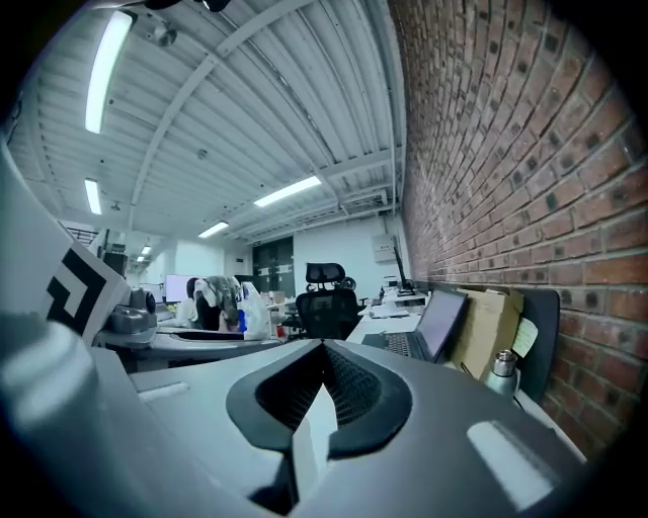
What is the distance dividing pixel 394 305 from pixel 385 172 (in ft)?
7.22

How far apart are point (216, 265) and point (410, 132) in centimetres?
461.4

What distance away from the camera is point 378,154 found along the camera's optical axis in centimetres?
187.1

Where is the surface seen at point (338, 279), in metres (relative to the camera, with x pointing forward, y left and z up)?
(1.139, -0.103, -0.153)

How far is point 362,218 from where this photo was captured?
338.5cm

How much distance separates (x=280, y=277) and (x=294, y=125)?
3.22 m

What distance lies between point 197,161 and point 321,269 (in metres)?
2.28

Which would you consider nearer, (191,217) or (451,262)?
(451,262)

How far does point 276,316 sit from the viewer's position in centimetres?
310.0

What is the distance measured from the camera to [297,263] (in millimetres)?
3806

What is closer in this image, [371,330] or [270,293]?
[371,330]

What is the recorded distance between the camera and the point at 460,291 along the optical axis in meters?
0.41

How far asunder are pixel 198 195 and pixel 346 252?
10.556 feet

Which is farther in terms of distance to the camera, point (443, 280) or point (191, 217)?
point (191, 217)

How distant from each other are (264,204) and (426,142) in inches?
91.08

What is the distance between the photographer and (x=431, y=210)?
113.8 centimetres

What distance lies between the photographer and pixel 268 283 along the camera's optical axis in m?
3.91

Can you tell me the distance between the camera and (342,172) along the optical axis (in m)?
2.08

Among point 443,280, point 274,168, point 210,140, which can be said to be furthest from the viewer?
point 274,168

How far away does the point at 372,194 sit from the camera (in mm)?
2714

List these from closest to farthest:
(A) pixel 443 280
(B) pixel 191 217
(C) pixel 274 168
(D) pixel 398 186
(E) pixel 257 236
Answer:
(A) pixel 443 280 → (C) pixel 274 168 → (D) pixel 398 186 → (B) pixel 191 217 → (E) pixel 257 236

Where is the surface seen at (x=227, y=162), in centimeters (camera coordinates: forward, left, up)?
(172.0, 136.7, 136.2)

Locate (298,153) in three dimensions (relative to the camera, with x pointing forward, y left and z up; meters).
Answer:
(1.833, 0.366, 1.453)
